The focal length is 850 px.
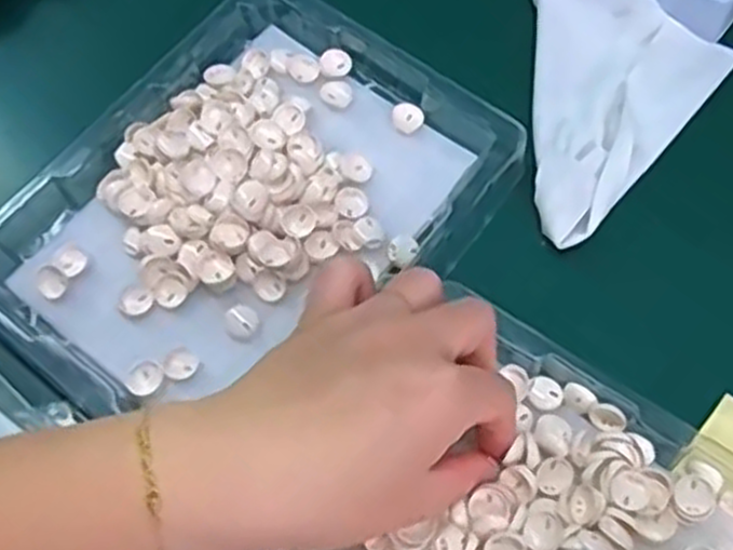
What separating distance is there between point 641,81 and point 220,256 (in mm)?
230

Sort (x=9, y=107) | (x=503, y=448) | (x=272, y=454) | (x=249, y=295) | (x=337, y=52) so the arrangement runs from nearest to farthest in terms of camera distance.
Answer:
(x=272, y=454) < (x=503, y=448) < (x=249, y=295) < (x=337, y=52) < (x=9, y=107)

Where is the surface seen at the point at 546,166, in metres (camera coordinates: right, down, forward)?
(0.086, -0.052, 0.404)

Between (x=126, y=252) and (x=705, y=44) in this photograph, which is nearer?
(x=126, y=252)

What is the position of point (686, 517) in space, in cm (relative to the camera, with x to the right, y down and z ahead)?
(12.6, 9.5, 33.1)

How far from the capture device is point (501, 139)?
40.0 cm

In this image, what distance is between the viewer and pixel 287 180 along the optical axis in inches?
15.26

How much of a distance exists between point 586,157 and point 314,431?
0.696ft

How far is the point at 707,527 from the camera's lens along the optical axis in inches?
13.26

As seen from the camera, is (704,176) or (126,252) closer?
(126,252)

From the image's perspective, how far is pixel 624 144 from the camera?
412mm

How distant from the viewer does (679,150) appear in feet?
1.481

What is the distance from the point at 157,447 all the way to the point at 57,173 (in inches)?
7.08

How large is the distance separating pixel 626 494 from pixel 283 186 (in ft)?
0.645

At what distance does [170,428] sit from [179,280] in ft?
0.384

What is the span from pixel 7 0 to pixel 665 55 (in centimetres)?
35.2

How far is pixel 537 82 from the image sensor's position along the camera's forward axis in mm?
436

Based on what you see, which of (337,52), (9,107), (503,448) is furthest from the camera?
(9,107)

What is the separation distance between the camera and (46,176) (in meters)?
0.392

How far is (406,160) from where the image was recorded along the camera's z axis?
410 millimetres

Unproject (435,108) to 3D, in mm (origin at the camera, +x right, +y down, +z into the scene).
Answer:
(34, -82, 418)

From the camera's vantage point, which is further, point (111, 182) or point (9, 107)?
point (9, 107)

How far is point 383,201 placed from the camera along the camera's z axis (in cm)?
39.8
